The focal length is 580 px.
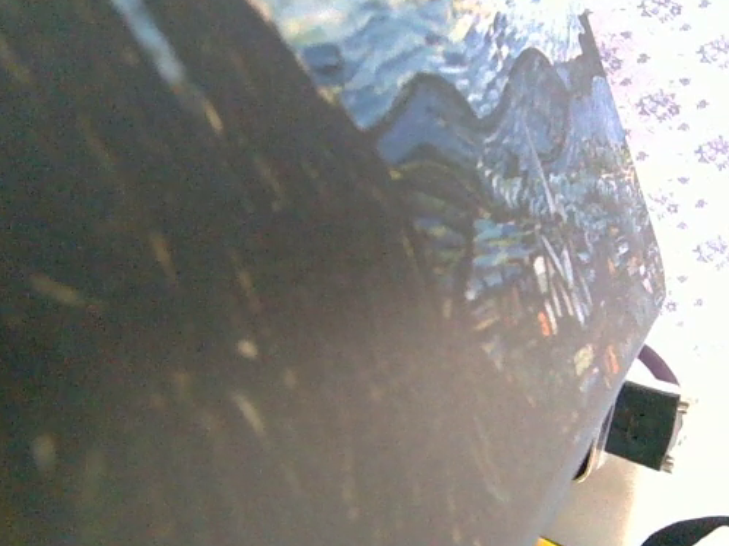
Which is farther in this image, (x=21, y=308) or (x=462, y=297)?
(x=462, y=297)

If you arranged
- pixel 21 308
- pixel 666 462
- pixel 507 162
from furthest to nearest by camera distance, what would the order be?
pixel 666 462 → pixel 507 162 → pixel 21 308

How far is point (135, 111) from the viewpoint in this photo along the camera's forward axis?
0.043 meters

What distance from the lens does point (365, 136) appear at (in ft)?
0.202

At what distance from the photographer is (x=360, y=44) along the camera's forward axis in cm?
6.3

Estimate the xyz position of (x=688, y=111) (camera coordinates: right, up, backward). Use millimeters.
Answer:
(383, 190, -696)

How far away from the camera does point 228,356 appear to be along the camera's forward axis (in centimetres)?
4.5

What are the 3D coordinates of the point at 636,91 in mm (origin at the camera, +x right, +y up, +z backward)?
(325, 218, -705)

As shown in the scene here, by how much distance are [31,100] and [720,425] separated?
2.637 feet

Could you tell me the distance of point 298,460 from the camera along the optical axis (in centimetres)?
4.7

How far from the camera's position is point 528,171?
87 mm

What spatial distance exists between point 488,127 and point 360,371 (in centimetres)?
4.2

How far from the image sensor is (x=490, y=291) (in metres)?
0.073

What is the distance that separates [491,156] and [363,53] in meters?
0.025

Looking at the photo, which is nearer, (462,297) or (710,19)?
(462,297)

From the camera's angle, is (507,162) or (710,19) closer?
(507,162)

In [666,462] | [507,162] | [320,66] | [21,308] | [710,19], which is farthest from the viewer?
[710,19]

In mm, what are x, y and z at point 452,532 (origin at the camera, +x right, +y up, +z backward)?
(9, -27, -58)

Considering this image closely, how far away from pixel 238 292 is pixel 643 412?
0.162 meters

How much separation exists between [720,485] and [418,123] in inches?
30.91

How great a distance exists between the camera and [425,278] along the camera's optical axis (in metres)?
0.064

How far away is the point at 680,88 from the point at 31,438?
804 mm

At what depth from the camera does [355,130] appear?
0.199 feet
